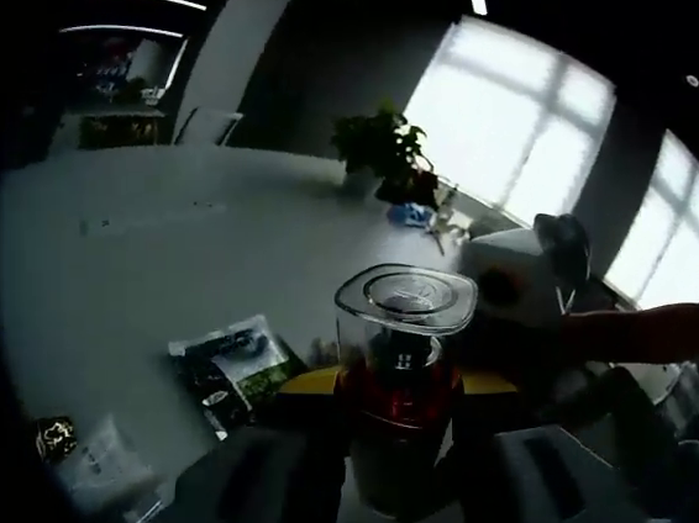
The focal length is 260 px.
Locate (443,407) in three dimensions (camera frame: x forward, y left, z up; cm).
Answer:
(8.4, -3.4, -5.6)

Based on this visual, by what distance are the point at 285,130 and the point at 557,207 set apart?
273.9 cm

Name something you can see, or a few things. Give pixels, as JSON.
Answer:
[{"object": "clear-capped bottle", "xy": [403, 362]}, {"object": "white table", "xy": [129, 263]}]

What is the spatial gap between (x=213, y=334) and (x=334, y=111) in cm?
249.8

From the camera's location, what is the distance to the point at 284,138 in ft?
8.257

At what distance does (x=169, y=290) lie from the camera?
0.255 metres

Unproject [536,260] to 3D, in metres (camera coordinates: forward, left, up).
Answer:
(0.106, -0.093, 0.000)

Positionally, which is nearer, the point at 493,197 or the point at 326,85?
the point at 493,197

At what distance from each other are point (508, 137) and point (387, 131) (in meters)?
1.581

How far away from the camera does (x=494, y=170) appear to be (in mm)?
1848

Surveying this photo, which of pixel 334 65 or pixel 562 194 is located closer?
pixel 562 194

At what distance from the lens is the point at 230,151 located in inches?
35.77

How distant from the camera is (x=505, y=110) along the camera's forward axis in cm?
166.7

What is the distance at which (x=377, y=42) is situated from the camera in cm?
186.0

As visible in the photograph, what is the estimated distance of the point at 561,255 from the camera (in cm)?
10.5

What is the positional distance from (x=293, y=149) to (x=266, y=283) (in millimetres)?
2525

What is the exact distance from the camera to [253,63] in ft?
6.381

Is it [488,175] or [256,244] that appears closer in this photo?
[256,244]
